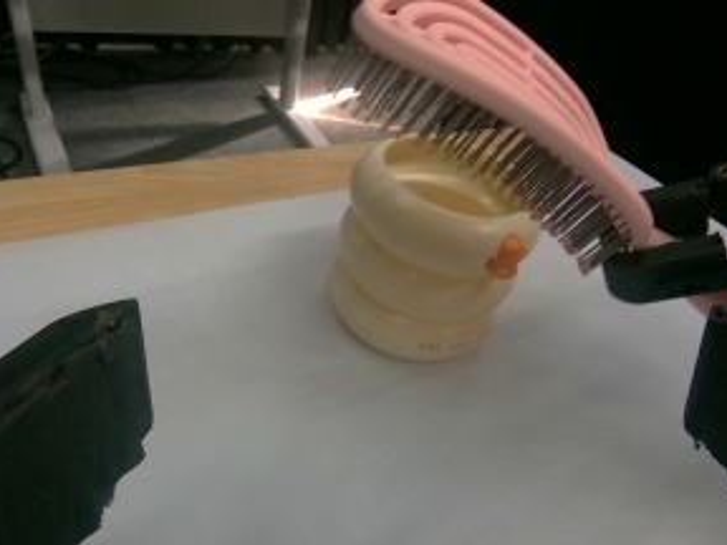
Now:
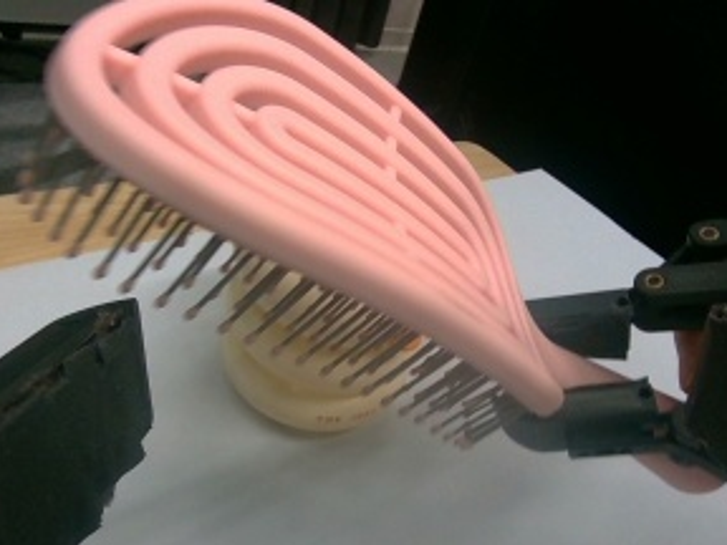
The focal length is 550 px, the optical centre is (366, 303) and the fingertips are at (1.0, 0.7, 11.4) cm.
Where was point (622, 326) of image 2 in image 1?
[700, 206]
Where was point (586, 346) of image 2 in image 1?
[672, 227]
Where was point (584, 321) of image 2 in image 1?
[669, 204]
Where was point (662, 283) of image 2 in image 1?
out of view
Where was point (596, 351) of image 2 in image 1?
[681, 232]
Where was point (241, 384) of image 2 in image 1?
[346, 313]
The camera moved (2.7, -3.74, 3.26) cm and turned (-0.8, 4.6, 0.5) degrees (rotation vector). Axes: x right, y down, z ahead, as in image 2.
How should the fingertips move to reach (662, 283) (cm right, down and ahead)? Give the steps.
Same point in image 1: out of view, so can't triangulate
Depth ≈ 15.4 cm
Right of the camera = (x - centre x) * depth / focal length = (662 - 366) * 15.4 / 550 = 8.3 cm
Down from the camera = (y - centre y) * depth / focal length = (283 - 303) * 15.4 / 550 = -0.6 cm
Offset = (right, down, depth) - fingertips = (8.3, -0.6, 15.4) - (1.0, 0.7, 11.4) = (7.3, -1.3, 4.0) cm
If I closed now, would that point be between the fingertips? no
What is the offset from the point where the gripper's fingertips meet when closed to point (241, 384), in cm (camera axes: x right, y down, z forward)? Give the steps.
Same point in image 1: (346, 313)
Lens distortion: small
With the camera's turn undone = (346, 313) rotated by (0.8, -4.6, -0.5) degrees = (302, 306)
Parallax in y = 306 - 384 = -78 px
Pixels from centre = 306 - 303 = 3 px
Depth = (focal length * move down - pixels from centre * move ahead) / parallax = (550 * (-3.74) - 3 * 3.26) / (-78) = (-2057 - 9.78) / (-78) = -2066.78 / (-78) = 26.5 cm
Right of the camera = (x - centre x) * depth / focal length = (241 - 366) * 26.5 / 550 = -6.0 cm
Down from the camera = (y - centre y) * depth / focal length = (384 - 303) * 26.5 / 550 = 3.9 cm
Offset = (right, down, depth) - fingertips = (-6.0, 3.9, 26.5) - (1.0, 0.7, 11.4) = (-7.0, 3.2, 15.1) cm
If I closed now, would that point be between the fingertips? no
